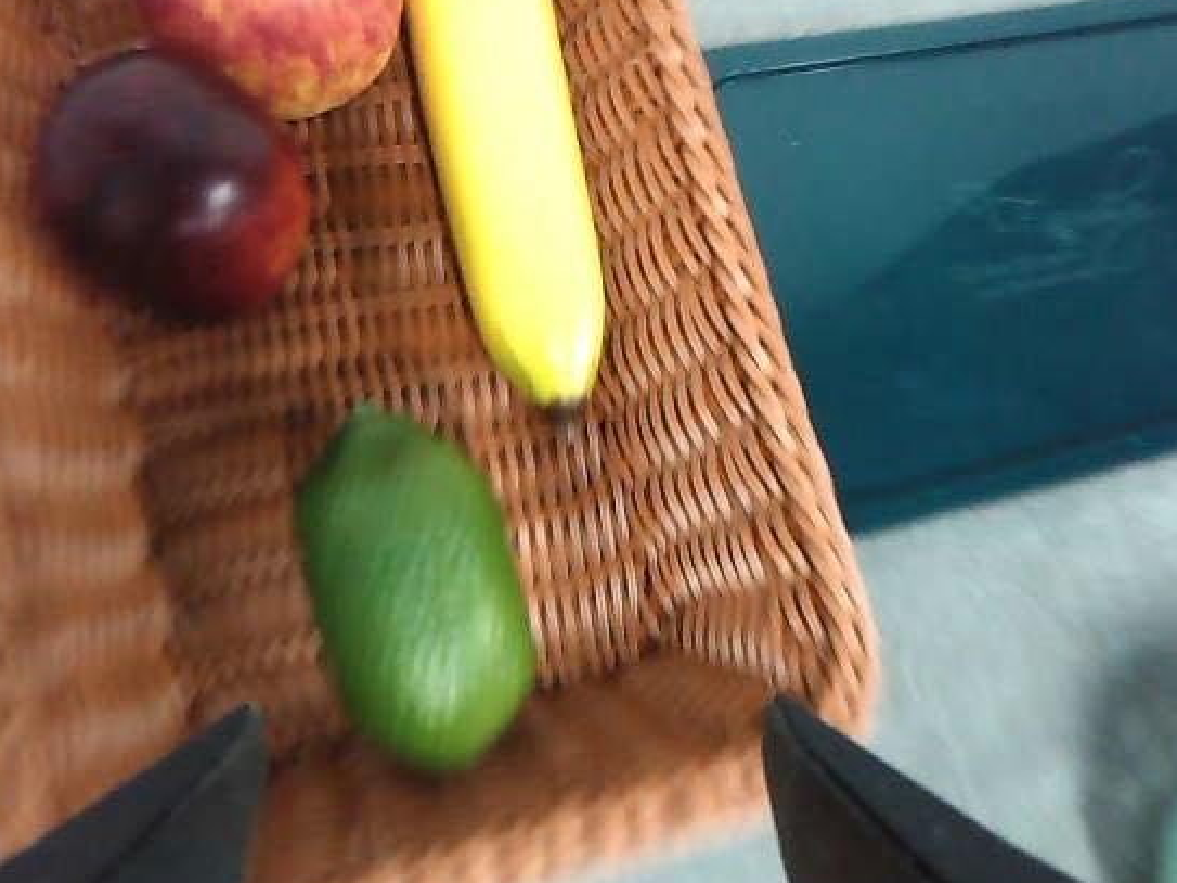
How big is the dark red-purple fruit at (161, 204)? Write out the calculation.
True size ~ 5.6 cm
Opposite edges: (109, 288), (235, 86)
Apparent size = sqrt((235 - 109)**2 + (288 - 86)**2) = 238 px
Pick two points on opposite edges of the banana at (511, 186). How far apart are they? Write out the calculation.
True size ~ 3.9 cm
Opposite edges: (444, 200), (584, 173)
Apparent size = sqrt((584 - 444)**2 + (200 - 173)**2) = 143 px
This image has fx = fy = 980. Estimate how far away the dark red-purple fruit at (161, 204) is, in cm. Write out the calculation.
Depth = focal length * true size / apparent size = 980 * 5.6 / 238 = 23.1 cm
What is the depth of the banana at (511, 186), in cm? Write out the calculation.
Depth = focal length * true size / apparent size = 980 * 3.9 / 143 = 26.7 cm
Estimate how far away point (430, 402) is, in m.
0.283
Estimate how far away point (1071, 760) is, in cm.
30.8
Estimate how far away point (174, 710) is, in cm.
24.8
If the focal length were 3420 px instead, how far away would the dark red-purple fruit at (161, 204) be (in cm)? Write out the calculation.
Depth = focal length * true size / apparent size = 3420 * 5.6 / 238 = 80.5 cm
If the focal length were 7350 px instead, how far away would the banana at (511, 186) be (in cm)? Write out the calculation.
Depth = focal length * true size / apparent size = 7350 * 3.9 / 143 = 200.5 cm
